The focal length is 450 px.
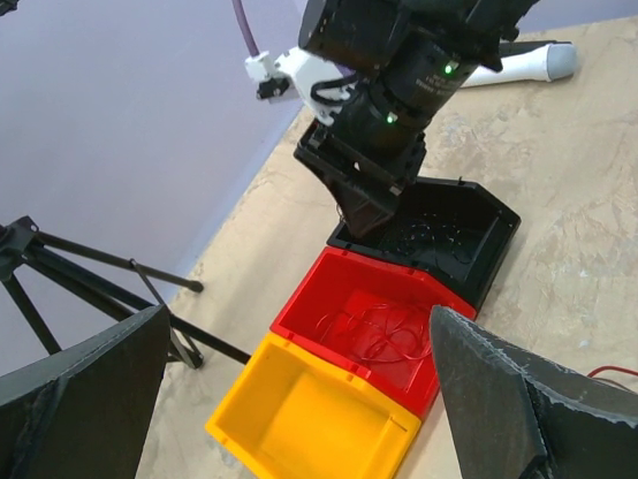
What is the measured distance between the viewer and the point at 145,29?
0.71 m

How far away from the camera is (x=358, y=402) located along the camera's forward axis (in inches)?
18.72

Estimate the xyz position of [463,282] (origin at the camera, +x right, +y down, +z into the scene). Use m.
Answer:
(0.146, 0.044, 0.453)

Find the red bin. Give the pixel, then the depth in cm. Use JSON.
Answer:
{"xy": [344, 280], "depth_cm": 55.5}

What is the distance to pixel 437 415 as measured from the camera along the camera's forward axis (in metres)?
0.43

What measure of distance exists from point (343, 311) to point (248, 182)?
0.41m

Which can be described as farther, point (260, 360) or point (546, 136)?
point (546, 136)

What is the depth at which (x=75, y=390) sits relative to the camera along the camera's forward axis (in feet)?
0.29

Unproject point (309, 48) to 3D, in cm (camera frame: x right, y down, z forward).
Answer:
(-0.6, -12.2, 28.7)

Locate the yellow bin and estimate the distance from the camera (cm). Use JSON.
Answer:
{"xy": [316, 430], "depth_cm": 48.0}

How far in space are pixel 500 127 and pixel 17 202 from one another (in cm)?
67.3

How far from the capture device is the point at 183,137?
78.3 centimetres

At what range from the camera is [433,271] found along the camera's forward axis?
44.7 centimetres

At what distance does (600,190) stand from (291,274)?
15.70 inches

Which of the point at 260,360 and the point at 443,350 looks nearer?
the point at 443,350

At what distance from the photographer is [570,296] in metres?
0.44

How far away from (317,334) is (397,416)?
0.16 meters

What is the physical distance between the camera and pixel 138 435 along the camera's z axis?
12.2 cm

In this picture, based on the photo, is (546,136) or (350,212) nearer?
(350,212)
